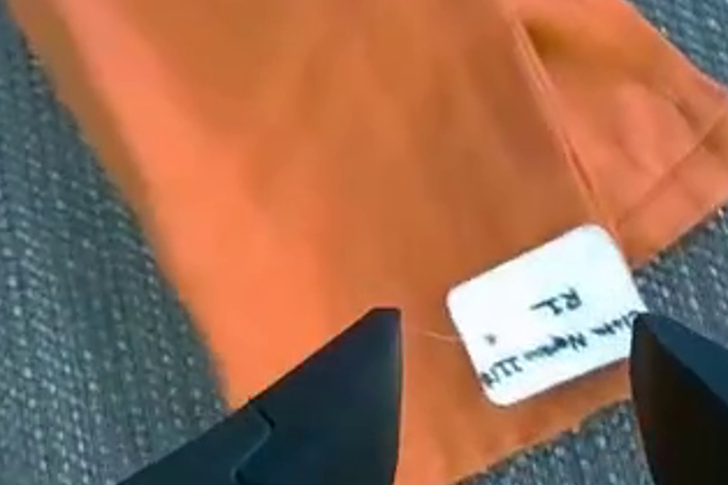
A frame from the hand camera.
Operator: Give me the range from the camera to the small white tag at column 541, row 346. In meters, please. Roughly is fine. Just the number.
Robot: 0.22
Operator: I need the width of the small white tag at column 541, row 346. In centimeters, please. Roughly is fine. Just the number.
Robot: 5
